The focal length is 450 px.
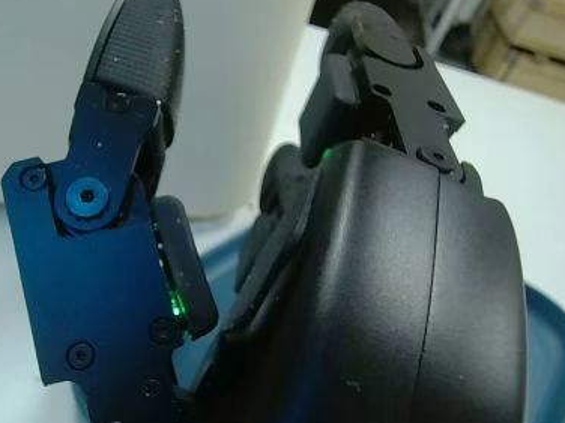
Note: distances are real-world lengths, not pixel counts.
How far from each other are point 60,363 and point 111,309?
0.44 inches

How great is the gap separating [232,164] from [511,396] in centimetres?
18.5

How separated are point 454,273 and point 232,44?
14.9 cm

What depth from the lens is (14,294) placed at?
20.1cm

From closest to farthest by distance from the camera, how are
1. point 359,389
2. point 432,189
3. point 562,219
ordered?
point 359,389
point 432,189
point 562,219

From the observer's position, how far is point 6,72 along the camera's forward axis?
0.184 meters

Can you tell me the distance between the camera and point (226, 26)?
183 millimetres

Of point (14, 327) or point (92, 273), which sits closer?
point (92, 273)

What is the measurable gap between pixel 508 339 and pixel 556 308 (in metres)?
0.256

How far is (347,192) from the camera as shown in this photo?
0.072 m

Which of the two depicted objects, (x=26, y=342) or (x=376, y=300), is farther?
(x=26, y=342)

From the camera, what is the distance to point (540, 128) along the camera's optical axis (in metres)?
0.494

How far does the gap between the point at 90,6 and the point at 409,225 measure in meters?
0.162

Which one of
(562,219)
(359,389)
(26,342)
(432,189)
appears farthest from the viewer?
(562,219)

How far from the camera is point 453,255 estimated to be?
0.236ft

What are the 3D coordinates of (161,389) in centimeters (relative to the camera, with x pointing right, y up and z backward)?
(-1.8, -2.7, -6.5)

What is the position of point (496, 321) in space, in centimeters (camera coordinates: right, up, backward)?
(2.9, -1.6, -6.8)

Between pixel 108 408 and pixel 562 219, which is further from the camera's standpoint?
pixel 562 219

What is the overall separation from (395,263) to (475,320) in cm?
1.3

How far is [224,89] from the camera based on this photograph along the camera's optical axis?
0.201 m

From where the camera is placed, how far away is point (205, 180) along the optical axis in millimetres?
235

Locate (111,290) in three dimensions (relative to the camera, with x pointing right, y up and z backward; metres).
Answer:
(-0.027, -0.013, -0.068)

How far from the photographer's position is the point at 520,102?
1.739ft
